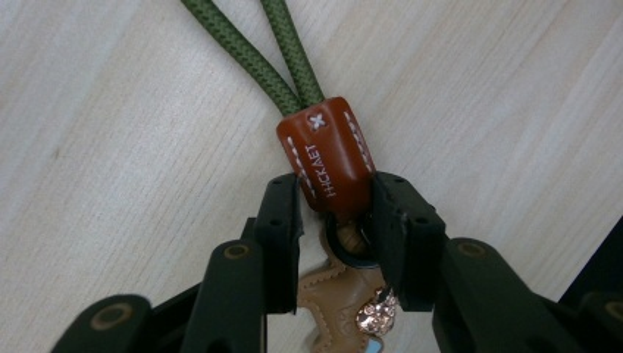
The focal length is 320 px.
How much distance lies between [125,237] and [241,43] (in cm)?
7.7

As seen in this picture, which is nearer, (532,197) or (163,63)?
(163,63)

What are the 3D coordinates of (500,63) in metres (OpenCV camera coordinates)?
(0.068, -0.040, 0.114)

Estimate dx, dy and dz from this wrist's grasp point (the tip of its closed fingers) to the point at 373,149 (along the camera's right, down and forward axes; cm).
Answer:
(1.3, -1.7, 0.1)

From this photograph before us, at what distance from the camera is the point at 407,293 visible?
72 millimetres

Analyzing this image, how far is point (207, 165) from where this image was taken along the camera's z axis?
109 mm

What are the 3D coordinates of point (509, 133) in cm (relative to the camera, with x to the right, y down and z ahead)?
(7.4, -1.6, 11.8)

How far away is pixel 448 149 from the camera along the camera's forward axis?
117 millimetres

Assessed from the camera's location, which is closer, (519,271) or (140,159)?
(140,159)

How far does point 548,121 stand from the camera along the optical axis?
119 millimetres

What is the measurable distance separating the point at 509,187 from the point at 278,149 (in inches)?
3.50

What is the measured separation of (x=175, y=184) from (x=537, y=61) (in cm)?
13.6

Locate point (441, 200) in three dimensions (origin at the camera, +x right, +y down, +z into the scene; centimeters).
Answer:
(4.9, 0.9, 12.0)

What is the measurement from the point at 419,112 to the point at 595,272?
10.1 cm

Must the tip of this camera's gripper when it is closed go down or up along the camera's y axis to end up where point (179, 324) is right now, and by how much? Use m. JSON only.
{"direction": "down", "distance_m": 0.021}

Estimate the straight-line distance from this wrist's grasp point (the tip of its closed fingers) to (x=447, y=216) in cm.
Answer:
4.3

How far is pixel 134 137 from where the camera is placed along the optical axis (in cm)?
10.5

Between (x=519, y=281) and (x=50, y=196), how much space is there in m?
0.13

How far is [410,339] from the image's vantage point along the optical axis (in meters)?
0.13

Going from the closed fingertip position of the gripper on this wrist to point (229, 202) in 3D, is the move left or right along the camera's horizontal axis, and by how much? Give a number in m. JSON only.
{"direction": "left", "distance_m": 0.038}

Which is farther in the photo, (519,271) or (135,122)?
(519,271)

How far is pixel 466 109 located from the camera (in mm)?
115

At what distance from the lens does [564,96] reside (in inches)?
4.64

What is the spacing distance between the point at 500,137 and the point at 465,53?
0.03 meters

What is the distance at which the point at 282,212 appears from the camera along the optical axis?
75mm
